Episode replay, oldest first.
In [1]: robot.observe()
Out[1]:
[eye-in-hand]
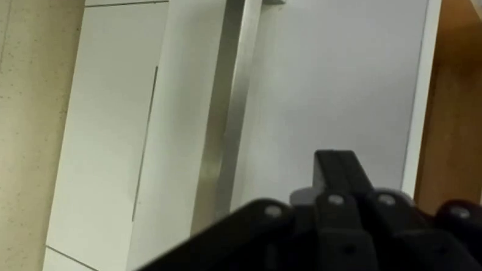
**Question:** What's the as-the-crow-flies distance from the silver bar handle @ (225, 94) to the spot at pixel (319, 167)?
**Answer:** They're about 6.8 cm apart.

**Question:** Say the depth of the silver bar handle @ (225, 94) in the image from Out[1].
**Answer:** The silver bar handle @ (225, 94) in the image from Out[1] sits about 20.4 cm away.

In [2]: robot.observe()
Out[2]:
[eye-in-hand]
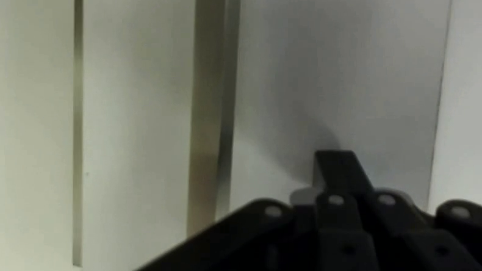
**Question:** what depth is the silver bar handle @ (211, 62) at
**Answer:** It's about 17.8 cm away.

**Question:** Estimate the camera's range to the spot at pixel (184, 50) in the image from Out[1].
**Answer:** 26.7 cm from the camera.

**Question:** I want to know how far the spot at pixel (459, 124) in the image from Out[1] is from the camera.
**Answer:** The camera is 61.4 cm from the spot at pixel (459, 124) in the image from Out[1].

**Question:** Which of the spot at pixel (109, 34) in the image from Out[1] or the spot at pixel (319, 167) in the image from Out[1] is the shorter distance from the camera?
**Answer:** The spot at pixel (319, 167) in the image from Out[1], I think.

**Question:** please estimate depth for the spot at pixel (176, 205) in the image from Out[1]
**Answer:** Somewhere near 25.2 cm.

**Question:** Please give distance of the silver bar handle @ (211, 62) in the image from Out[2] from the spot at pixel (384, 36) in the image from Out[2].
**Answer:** Around 6.7 cm.

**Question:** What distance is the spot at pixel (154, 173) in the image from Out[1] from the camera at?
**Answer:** Looks like 26.3 cm.

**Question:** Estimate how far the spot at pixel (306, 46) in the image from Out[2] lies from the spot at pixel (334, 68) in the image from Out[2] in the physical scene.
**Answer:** Around 1.4 cm, point to point.

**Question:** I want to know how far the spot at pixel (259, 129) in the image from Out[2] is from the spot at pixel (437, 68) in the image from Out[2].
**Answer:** approx 7.2 cm

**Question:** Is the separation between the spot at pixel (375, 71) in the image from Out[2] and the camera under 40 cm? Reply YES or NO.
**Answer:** YES.

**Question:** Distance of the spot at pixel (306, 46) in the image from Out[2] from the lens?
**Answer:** Around 17.6 cm.

